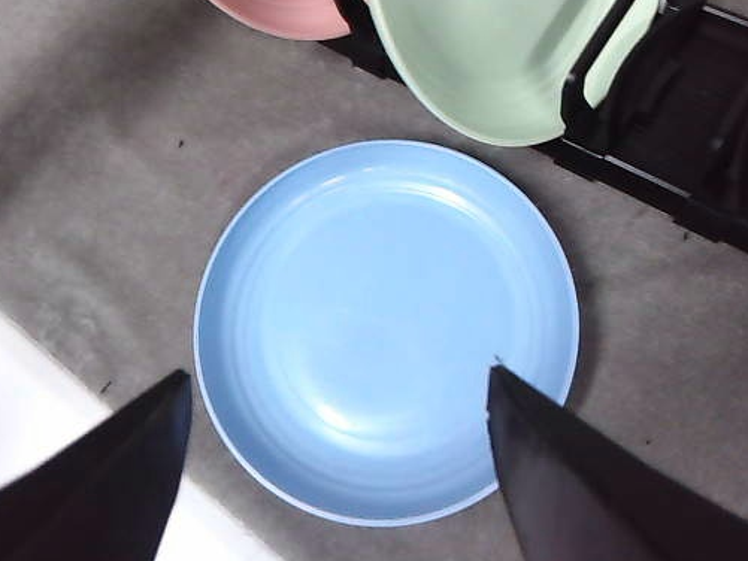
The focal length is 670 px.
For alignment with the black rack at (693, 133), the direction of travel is right.
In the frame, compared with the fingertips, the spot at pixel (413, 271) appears higher.
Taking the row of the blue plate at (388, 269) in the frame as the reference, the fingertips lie below it.
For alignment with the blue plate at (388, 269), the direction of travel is right.
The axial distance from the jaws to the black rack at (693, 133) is 24.8 cm.
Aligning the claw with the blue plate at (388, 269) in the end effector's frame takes 2.9 cm to the right and 8.4 cm down.
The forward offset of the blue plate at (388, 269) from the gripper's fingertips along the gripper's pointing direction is 23.7 cm.
